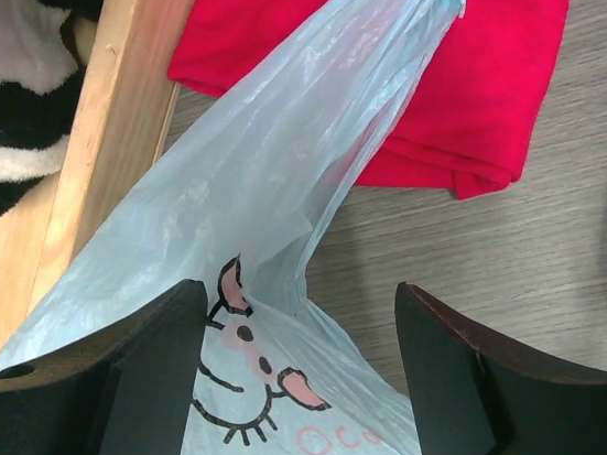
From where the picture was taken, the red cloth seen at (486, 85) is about 191 millimetres away.
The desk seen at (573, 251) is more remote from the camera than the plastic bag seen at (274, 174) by 31 millimetres.
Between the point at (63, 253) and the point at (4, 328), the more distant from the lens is the point at (4, 328).
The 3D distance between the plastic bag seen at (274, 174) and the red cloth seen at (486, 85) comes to 103 millimetres.
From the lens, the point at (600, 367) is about 199 millimetres away.
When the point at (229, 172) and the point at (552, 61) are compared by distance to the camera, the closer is the point at (229, 172).
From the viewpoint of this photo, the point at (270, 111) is 163 millimetres away.
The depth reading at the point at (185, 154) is 161 millimetres.
